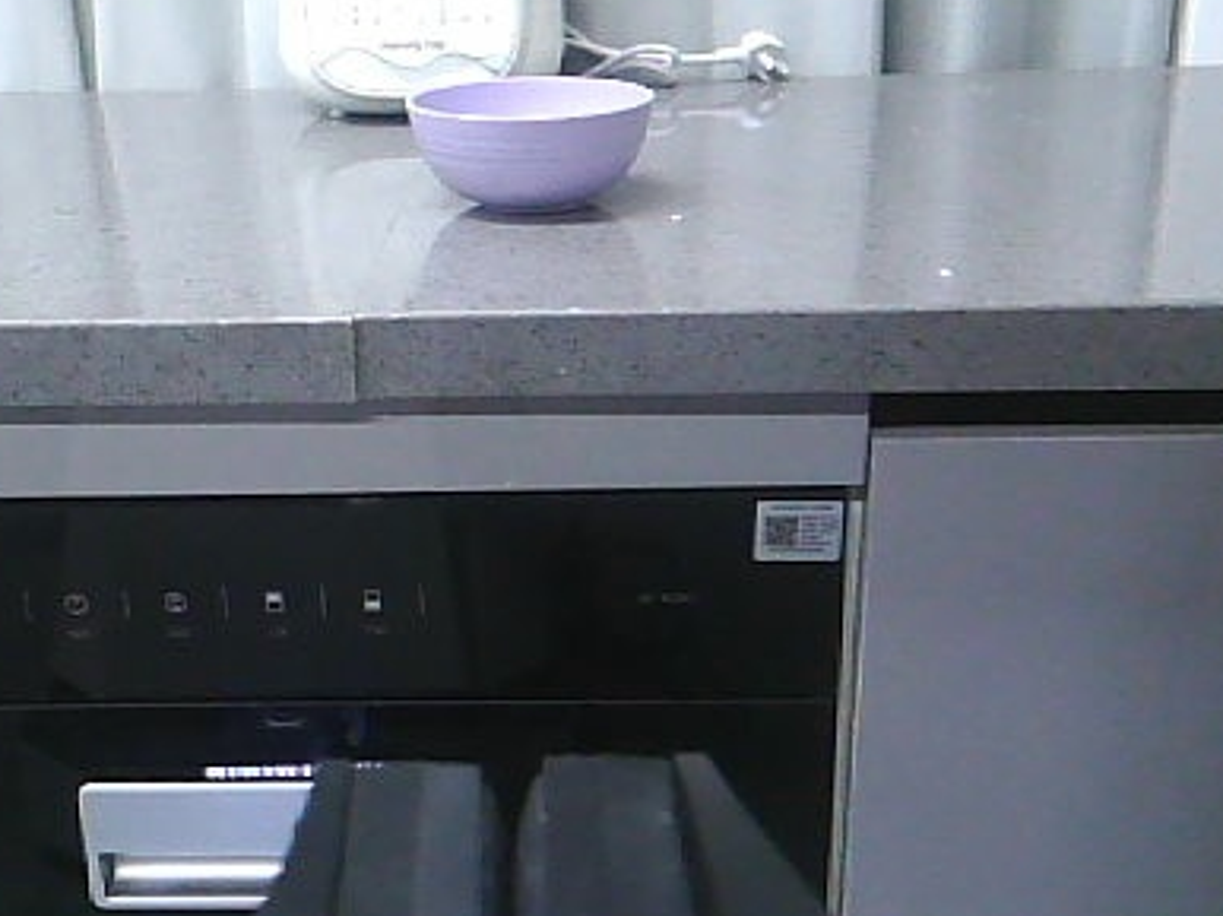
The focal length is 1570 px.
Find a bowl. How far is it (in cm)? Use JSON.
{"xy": [527, 144], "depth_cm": 79.7}
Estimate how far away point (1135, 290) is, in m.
0.69
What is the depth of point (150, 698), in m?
0.77
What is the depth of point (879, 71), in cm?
126.4
